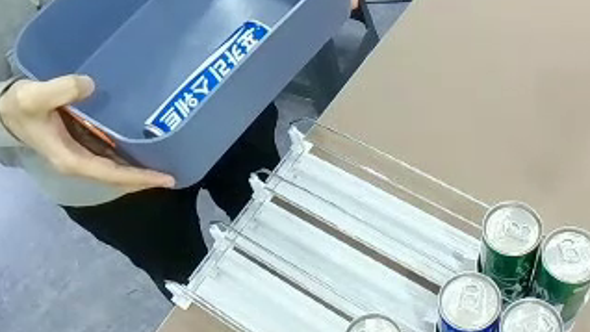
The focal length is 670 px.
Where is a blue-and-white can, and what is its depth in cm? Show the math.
Position in the image: (468, 297)
Opposite edges: (438, 312), (494, 326)
Size in the image = √((494 - 438)² + (326 - 312)²) = 58 px
True size ≈ 4.6 cm
Depth = focal length × true size / size in the image = 670 × 4.6 / 58 = 53.1 cm
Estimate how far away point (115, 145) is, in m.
0.518
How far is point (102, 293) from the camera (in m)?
1.788
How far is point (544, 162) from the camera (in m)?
0.726
